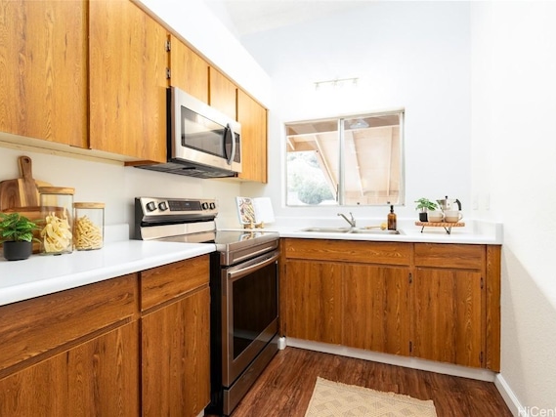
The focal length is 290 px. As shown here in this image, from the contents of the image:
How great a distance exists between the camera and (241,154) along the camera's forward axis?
8.05ft

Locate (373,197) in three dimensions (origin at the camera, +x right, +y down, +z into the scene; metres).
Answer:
(0.94, -0.11, 2.77)

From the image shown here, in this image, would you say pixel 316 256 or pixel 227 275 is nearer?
pixel 227 275

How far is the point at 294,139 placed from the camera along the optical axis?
9.99 feet

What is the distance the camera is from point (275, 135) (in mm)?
2959

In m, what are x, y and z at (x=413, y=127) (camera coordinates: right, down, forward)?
(1.21, -0.72, 2.50)

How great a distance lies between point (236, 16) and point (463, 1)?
2.04 m

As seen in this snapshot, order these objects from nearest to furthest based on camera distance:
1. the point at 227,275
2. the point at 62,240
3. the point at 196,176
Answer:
1. the point at 62,240
2. the point at 227,275
3. the point at 196,176

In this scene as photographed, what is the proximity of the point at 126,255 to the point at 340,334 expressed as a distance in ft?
5.18

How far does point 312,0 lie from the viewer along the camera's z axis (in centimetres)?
262

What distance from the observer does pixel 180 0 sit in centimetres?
169

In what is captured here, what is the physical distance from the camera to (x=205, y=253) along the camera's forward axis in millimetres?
1458

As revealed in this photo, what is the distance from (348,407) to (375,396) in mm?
204

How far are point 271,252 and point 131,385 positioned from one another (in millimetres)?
1195

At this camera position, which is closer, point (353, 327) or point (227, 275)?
point (227, 275)

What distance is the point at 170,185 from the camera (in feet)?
6.96

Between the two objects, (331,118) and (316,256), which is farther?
(331,118)

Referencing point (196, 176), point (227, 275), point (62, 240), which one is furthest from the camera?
point (196, 176)

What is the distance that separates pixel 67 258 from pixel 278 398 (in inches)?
52.2

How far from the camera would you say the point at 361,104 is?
2667mm

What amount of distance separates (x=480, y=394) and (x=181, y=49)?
2739mm

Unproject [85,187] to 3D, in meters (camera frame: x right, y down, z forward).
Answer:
(-1.02, -0.11, 1.54)

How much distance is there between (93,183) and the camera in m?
1.58
